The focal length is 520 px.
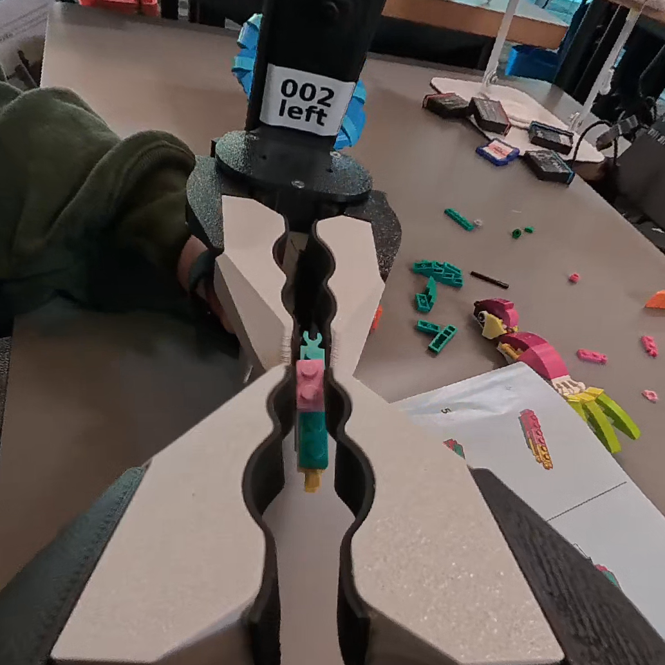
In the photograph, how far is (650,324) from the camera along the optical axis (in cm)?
45.0

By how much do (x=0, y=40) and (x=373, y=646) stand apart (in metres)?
0.985

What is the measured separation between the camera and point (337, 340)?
170mm

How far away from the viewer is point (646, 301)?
0.479 m

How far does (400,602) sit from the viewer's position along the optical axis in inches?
2.61

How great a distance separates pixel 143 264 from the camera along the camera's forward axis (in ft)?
0.957

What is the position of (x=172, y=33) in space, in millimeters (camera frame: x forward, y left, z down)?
(703, 200, -355)

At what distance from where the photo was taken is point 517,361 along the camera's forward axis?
0.353m

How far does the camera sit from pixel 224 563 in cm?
7.2

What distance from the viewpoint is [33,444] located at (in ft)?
0.762

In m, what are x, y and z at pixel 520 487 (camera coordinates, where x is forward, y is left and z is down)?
(0.279, -0.103, 0.088)

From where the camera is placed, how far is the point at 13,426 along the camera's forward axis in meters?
0.237

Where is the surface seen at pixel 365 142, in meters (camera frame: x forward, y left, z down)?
(0.594, -0.033, -0.191)

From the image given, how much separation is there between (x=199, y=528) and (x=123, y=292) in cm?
25.1
